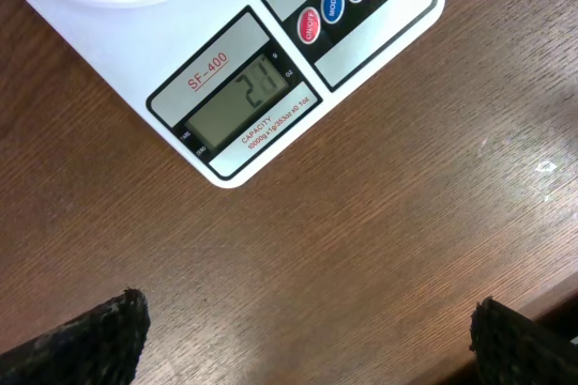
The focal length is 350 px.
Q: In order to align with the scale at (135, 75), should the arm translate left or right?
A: Left
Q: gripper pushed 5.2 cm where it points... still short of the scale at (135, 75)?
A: Yes
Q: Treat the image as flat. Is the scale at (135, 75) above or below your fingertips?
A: Above
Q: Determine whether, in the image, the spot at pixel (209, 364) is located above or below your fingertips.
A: Below
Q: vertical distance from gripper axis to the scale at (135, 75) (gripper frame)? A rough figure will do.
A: Up: 5 cm
